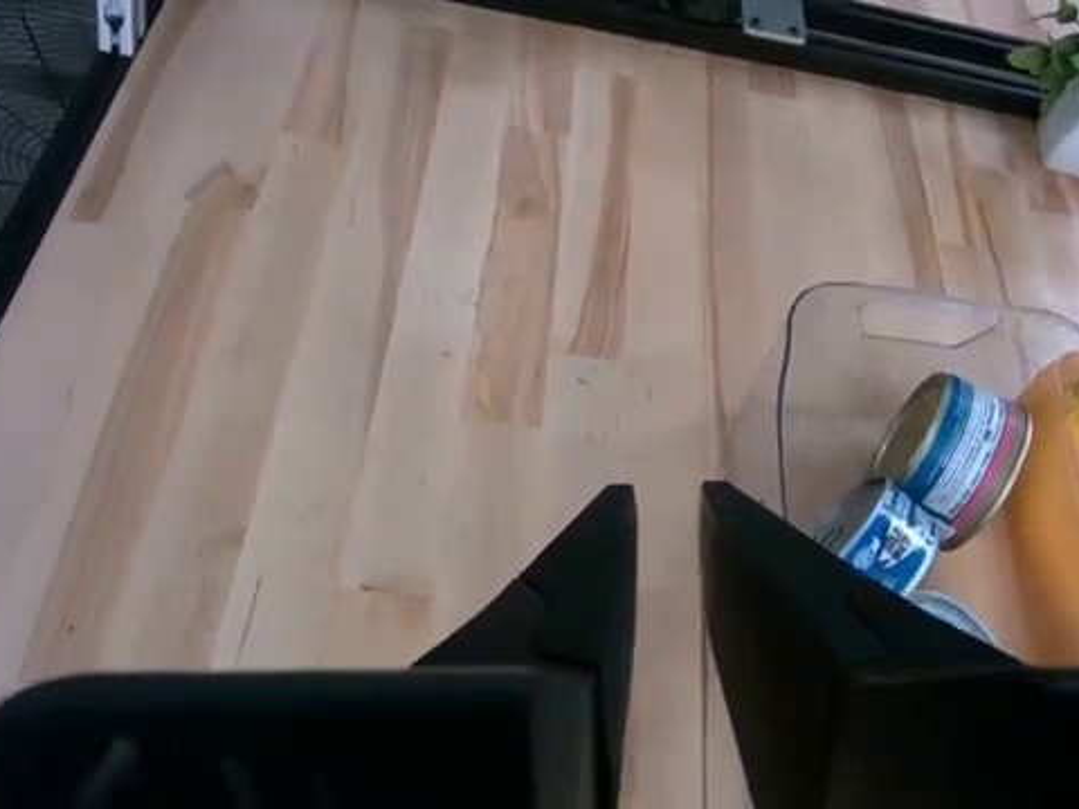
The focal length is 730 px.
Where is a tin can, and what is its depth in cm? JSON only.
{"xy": [954, 448], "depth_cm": 33.9}
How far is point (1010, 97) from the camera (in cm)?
58.9
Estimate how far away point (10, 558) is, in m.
0.316
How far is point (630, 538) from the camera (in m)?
0.087
